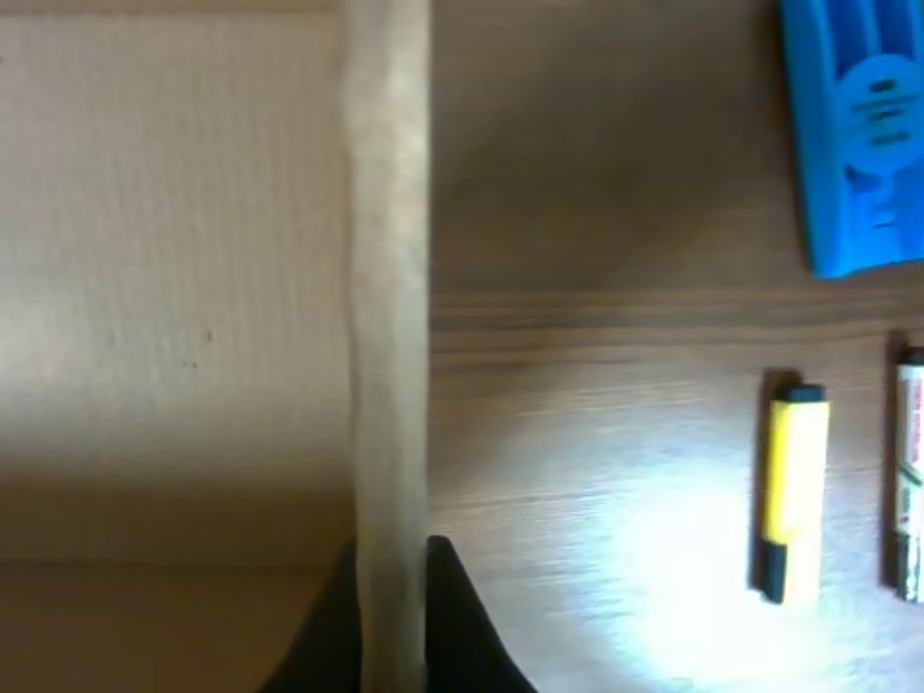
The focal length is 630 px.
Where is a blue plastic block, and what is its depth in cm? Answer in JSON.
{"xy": [867, 124], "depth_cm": 28.7}
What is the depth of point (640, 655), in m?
0.330
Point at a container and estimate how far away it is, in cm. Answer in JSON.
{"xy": [76, 289], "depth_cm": 16.9}
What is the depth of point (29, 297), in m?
0.169
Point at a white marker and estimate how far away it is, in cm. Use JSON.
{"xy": [915, 472], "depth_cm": 32.6}
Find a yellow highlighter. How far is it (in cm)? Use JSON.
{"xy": [790, 489], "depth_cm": 31.7}
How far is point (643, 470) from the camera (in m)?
0.319
